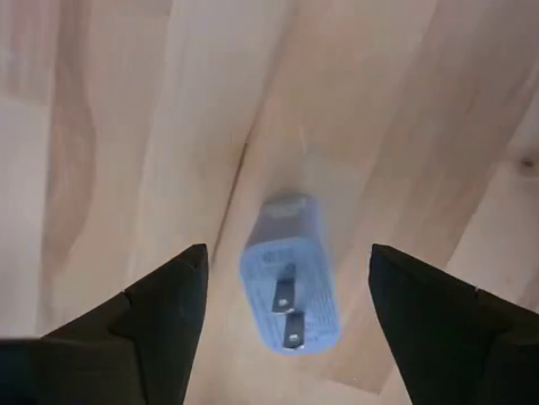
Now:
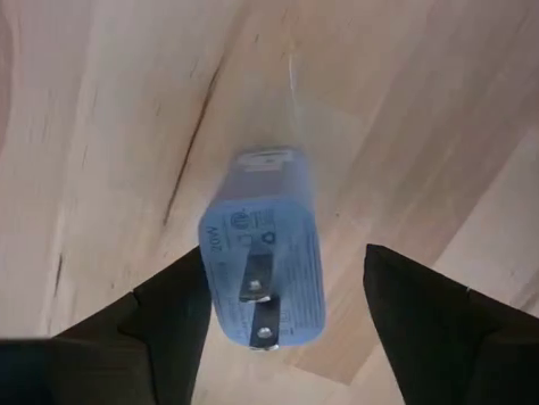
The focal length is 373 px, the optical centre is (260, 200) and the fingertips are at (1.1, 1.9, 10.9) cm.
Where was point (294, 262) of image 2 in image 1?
[311, 286]
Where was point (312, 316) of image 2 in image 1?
[330, 325]
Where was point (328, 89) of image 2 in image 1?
[332, 148]
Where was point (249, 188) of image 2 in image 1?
[274, 231]
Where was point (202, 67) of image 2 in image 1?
[236, 137]
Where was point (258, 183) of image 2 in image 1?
[281, 227]
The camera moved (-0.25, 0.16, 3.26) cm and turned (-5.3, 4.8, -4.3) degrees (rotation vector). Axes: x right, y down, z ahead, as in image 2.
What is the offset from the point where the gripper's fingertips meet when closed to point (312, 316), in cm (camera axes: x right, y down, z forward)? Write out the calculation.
In image 1: (330, 325)
Lens distortion: small
Corrected for the turn = (330, 325) rotated by (5.3, -4.8, 4.3) degrees = (289, 290)
Shift in y = 290 - 316 = -26 px
Pixels from centre = 290 - 200 = 90 px
Depth = (focal length * move down - pixels from centre * move ahead) / shift = (373 * 0.16 - 90 * 3.26) / (-26) = (59.68 - 293.4) / (-26) = -233.72 / (-26) = 9.0 cm
Right of the camera = (x - centre x) * depth / focal length = (312 - 260) * 9.0 / 373 = 1.3 cm
Down from the camera = (y - centre y) * depth / focal length = (316 - 200) * 9.0 / 373 = 2.8 cm
From the fingertips = (right, down, depth) - fingertips = (1.3, 2.8, 9.0) - (1.1, 1.9, 10.9) = (0.2, 0.9, -1.9) cm
Would the fingertips close on that exact spot? yes
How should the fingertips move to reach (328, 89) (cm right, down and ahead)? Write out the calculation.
In image 1: (332, 148)
Lens distortion: small
Corrected for the turn = (332, 148) rotated by (5.3, -4.8, 4.3) degrees = (306, 118)
Shift in y = 118 - 89 = 29 px
Pixels from centre = 118 - 200 = -82 px
Depth = (focal length * move down - pixels from centre * move ahead) / shift = (373 * 0.16 - (-82) * 3.26) / 29 = (59.68 - (-267.32)) / 29 = 327 / 29 = 11.3 cm
Right of the camera = (x - centre x) * depth / focal length = (328 - 260) * 11.3 / 373 = 2.1 cm
Down from the camera = (y - centre y) * depth / focal length = (89 - 200) * 11.3 / 373 = -3.4 cm
From the fingertips = (right, down, depth) - fingertips = (2.1, -3.4, 11.3) - (1.1, 1.9, 10.9) = (1.0, -5.3, 0.4) cm
Would the fingertips close on that exact spot? no
